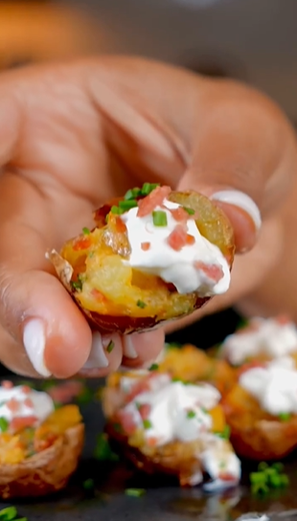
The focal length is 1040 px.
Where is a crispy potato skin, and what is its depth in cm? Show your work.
Position in the image: (139, 316)
Edge pixels: (83, 312), (227, 220)
Size in the image = √((227 - 83)² + (312 - 220)²) = 171 px
Physical size ≈ 4.3 cm
Distance from the camera = focal length · physical size / size in the image = 1040 · 4.3 / 171 = 26.2 cm
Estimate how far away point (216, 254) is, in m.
0.254
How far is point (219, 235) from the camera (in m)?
0.262
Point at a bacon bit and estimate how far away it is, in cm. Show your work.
Position in the image: (152, 200)
Edge pixels: (137, 215), (169, 187)
Size in the image = √((169 - 137)² + (215 - 187)²) = 43 px
Physical size ≈ 1.0 cm
Distance from the camera = focal length · physical size / size in the image = 1040 · 1.0 / 43 = 24.2 cm
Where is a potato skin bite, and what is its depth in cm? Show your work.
Position in the image: (134, 285)
Edge pixels: (71, 295), (232, 232)
Size in the image = √((232 - 71)² + (295 - 232)²) = 173 px
Physical size ≈ 4.3 cm
Distance from the camera = focal length · physical size / size in the image = 1040 · 4.3 / 173 = 25.8 cm
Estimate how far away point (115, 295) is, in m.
0.254
